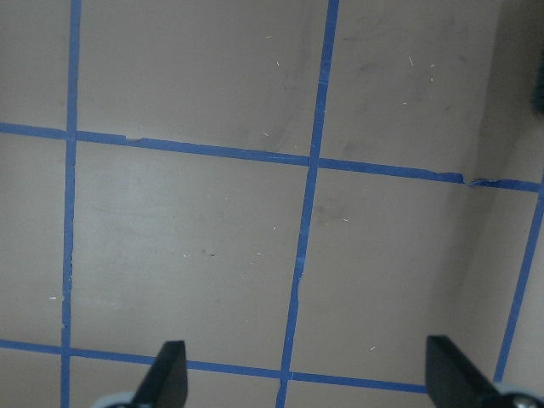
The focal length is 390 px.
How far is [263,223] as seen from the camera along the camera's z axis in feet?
1.340

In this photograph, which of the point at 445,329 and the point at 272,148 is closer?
the point at 272,148

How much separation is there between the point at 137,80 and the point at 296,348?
32.4 cm

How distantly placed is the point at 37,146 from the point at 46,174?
0.095 ft

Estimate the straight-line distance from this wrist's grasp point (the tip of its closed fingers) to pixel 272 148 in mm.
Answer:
261

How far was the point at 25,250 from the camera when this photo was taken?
416 mm

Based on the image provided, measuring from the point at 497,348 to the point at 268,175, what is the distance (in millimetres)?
316

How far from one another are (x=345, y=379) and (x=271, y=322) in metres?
0.107

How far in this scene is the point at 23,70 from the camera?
38.2cm

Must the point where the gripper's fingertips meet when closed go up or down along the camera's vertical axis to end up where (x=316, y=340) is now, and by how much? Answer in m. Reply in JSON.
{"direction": "down", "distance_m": 0.090}

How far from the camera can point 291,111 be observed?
38.7 centimetres

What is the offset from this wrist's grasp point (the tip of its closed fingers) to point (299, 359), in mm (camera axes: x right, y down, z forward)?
(17, 113, 276)

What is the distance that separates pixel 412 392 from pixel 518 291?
0.523 ft

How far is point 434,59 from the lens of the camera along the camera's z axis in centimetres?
37.7

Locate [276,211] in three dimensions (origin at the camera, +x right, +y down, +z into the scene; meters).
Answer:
(0.004, 0.006, 0.406)

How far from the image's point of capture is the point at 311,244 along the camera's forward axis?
0.412 meters

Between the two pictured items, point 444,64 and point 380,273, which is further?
point 380,273

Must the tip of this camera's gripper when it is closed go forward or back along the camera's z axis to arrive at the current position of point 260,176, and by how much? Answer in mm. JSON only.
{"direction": "forward", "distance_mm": 239}

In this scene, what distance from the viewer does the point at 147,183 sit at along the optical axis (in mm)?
402

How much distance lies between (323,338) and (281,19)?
331 mm

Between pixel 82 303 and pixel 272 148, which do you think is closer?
pixel 272 148

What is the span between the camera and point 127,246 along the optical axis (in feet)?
1.359

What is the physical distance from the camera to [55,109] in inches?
15.32

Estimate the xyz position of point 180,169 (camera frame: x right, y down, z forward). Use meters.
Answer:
(-0.093, -0.036, 0.399)

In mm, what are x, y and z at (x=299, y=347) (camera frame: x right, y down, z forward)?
(29, 156, 434)
